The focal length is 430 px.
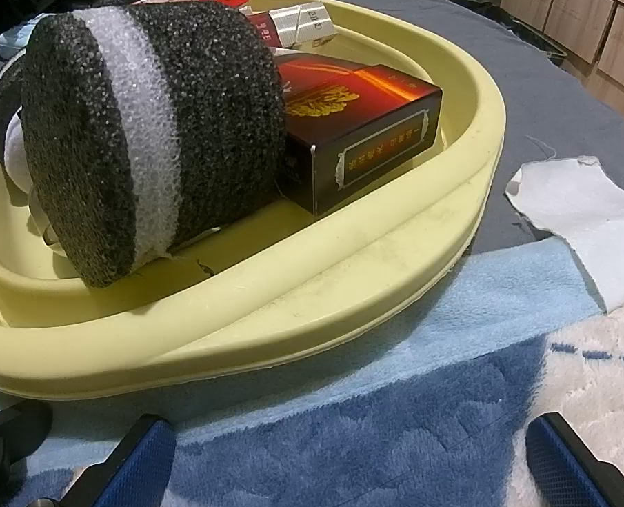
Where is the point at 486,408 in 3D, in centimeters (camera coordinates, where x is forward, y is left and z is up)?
(10.4, -4.7, -4.1)

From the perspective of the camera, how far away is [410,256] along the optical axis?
0.326ft

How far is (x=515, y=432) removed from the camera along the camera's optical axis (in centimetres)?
9.8

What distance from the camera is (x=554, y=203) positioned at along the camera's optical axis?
0.520 feet

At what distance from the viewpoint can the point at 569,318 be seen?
120mm

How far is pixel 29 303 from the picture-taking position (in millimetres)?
113

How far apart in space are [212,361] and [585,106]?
314 millimetres

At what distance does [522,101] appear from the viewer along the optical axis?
0.819ft

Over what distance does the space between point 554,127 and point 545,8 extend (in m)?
2.016

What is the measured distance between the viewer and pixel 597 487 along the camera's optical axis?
66mm

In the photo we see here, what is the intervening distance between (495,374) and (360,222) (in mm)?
58

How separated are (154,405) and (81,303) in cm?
3.7

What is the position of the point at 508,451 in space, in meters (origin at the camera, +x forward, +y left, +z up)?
(0.095, -0.050, -0.050)

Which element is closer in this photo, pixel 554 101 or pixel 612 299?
pixel 612 299

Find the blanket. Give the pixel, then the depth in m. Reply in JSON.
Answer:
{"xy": [414, 481], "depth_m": 0.092}

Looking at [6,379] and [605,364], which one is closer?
[6,379]

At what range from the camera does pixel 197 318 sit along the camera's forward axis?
8.6 cm
